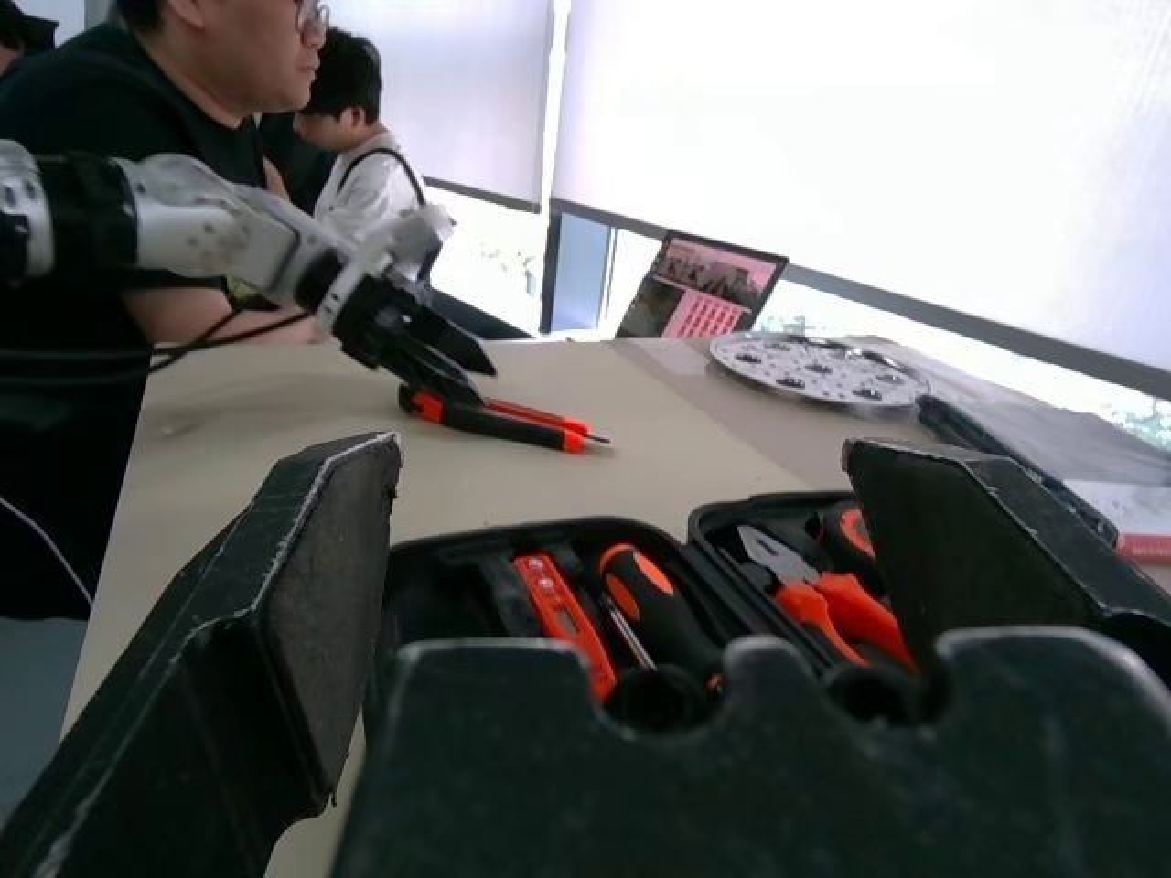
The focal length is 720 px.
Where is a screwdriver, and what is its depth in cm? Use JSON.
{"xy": [644, 593], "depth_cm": 30.2}
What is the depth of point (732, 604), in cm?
29.0
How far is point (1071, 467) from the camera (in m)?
0.522
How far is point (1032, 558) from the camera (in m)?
0.063
